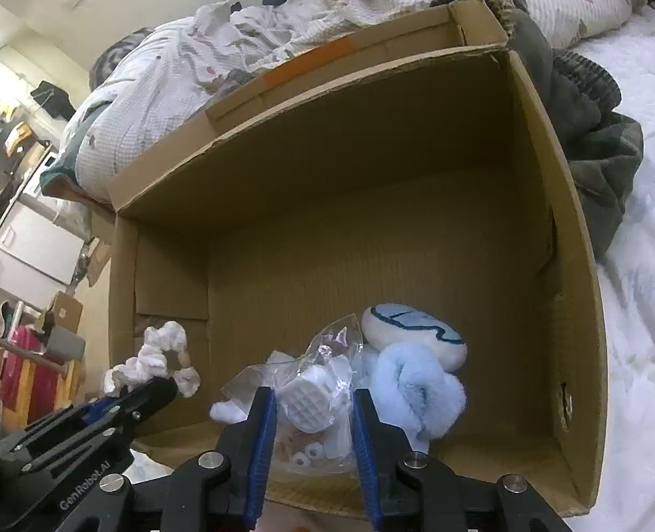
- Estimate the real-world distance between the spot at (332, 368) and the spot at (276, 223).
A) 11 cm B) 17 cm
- B
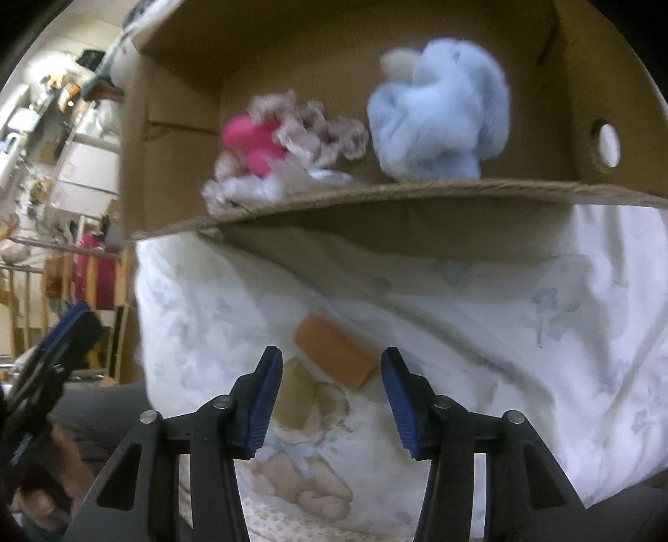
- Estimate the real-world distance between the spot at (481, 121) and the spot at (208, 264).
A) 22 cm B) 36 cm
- A
